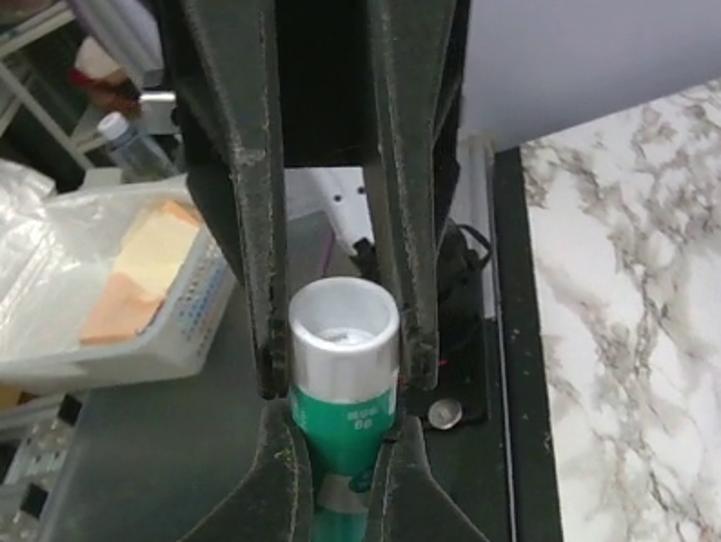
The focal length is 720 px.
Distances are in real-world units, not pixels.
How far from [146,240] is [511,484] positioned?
0.560 metres

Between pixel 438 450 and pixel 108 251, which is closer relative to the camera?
pixel 438 450

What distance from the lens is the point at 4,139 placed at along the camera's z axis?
2692 millimetres

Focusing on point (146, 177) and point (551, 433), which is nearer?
point (551, 433)

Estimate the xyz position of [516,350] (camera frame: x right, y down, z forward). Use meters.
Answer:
(0.136, 0.069, 0.611)

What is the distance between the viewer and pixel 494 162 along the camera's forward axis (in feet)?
2.630

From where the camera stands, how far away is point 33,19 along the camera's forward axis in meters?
2.309

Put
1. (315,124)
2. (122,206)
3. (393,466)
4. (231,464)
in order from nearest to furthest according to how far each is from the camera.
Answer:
(393,466), (315,124), (231,464), (122,206)

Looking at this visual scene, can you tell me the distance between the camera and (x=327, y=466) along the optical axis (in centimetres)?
10.8

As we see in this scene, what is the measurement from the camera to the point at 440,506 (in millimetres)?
91

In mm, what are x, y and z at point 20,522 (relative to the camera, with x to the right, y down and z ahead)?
(-357, 264, 736)

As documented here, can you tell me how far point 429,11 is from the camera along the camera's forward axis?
0.122 metres

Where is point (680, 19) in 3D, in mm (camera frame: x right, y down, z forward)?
(321, -251, 722)

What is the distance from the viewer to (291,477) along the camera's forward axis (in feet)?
0.341

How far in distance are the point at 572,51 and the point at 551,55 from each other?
0.073ft

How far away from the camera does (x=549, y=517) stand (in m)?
0.494

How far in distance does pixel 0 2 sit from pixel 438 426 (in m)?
2.212

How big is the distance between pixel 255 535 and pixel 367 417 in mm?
40

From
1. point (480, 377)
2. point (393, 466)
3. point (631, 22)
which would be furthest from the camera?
point (631, 22)

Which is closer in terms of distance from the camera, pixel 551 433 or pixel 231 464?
pixel 551 433

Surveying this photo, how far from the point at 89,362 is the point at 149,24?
351 mm

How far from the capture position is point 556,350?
1.936 ft

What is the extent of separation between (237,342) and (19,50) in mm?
2132
